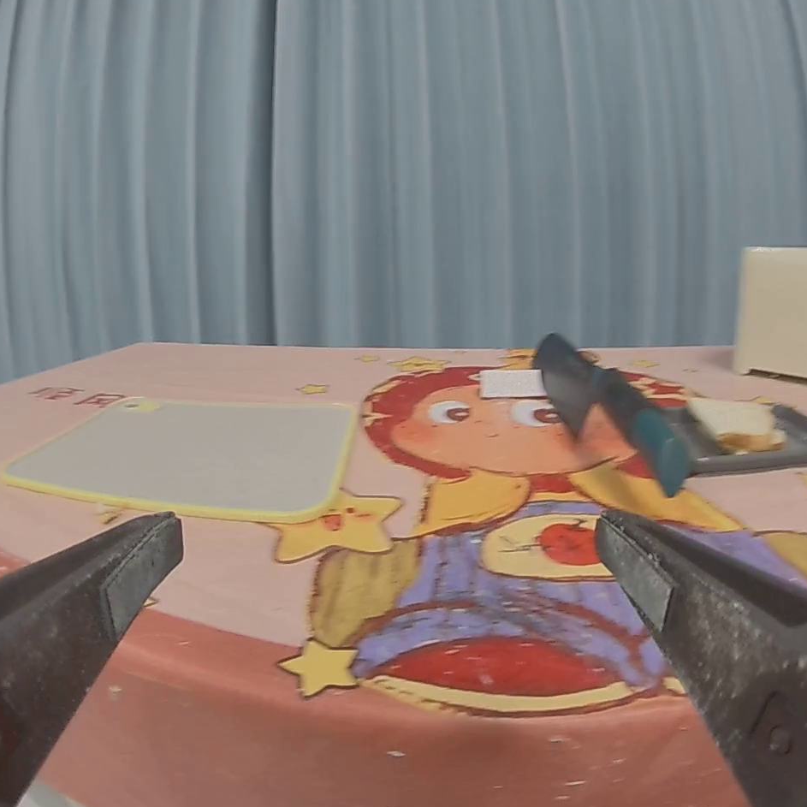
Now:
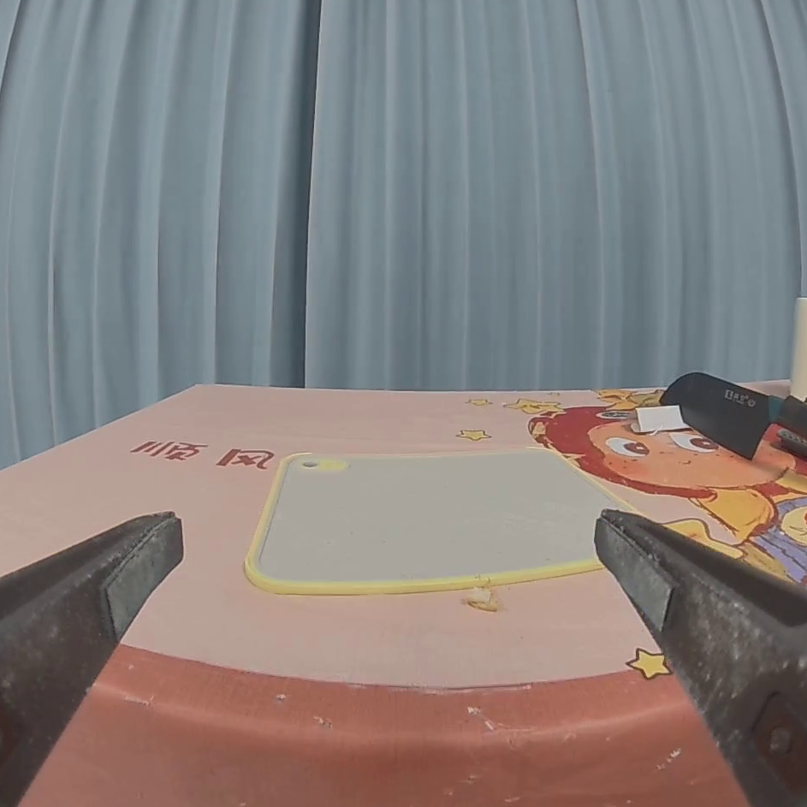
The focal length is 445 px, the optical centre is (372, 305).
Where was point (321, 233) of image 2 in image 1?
[286, 196]
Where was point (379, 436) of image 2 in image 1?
[228, 386]
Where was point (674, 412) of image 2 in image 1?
[534, 377]
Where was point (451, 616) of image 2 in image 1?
[75, 519]
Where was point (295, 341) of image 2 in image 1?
[268, 301]
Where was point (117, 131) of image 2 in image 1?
[106, 113]
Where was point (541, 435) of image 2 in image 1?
[377, 393]
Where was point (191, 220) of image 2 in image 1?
[172, 191]
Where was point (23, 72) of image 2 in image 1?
[25, 65]
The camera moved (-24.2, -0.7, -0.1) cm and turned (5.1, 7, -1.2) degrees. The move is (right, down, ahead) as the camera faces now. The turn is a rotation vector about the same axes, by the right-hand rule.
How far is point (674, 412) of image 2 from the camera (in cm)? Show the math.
Same point in image 1: (534, 377)
Lens distortion: too large to triangulate
Estimated depth ≈ 44.6 cm
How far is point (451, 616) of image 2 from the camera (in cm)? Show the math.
Same point in image 1: (75, 519)
Lens distortion: too large to triangulate
Estimated depth ≈ 18.5 cm
